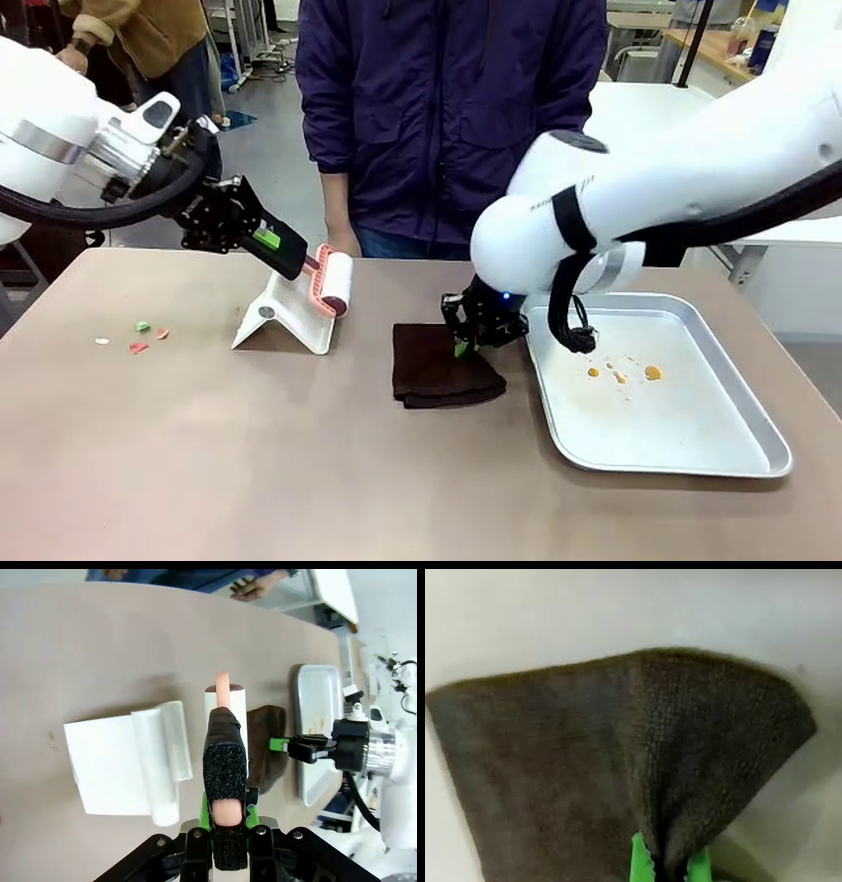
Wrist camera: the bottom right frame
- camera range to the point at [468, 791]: 19.6 cm
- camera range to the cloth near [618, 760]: 16.4 cm
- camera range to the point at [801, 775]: 14.6 cm
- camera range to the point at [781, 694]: 13.5 cm
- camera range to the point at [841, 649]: 12.9 cm
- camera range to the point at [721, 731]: 13.4 cm
